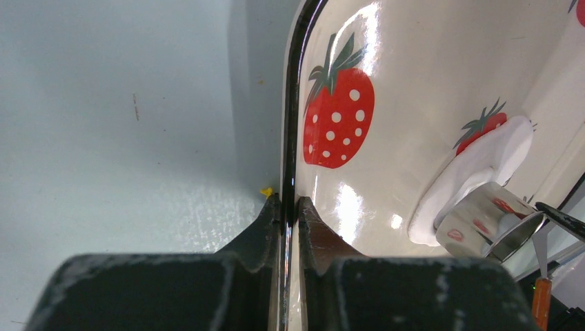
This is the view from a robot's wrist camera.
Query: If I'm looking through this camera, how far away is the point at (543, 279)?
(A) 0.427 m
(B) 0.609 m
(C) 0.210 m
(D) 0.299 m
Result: A
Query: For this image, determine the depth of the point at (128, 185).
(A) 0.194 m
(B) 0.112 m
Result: B
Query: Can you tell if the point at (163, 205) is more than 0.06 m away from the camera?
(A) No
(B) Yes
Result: B
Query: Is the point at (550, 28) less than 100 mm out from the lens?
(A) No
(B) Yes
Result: A
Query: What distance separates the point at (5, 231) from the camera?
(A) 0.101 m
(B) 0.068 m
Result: A
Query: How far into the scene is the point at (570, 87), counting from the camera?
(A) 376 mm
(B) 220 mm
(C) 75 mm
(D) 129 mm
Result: B
